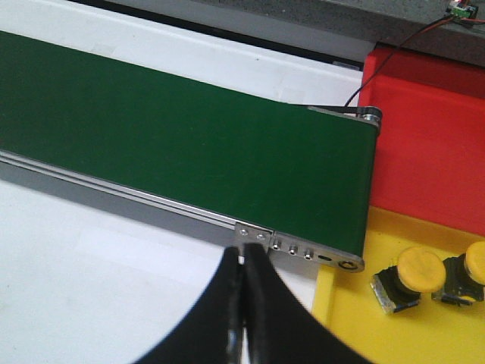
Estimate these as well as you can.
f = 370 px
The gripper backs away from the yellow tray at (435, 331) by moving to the left.
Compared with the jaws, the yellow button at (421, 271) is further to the right in the image.
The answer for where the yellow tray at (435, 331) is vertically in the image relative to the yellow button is down.
